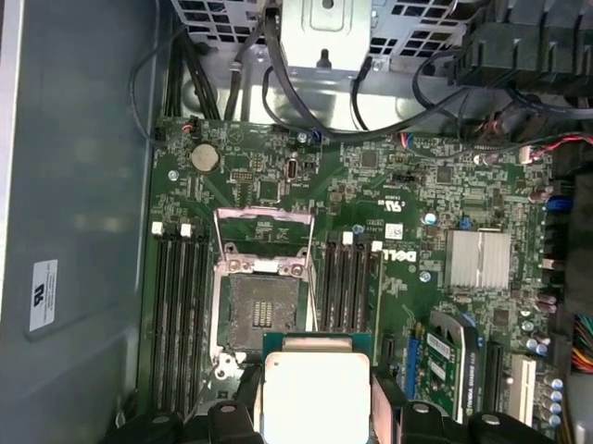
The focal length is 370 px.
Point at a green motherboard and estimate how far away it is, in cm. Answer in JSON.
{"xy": [390, 207], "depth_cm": 28.0}
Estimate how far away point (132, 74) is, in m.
0.235
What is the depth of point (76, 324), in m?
0.194
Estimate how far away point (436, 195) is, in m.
0.281
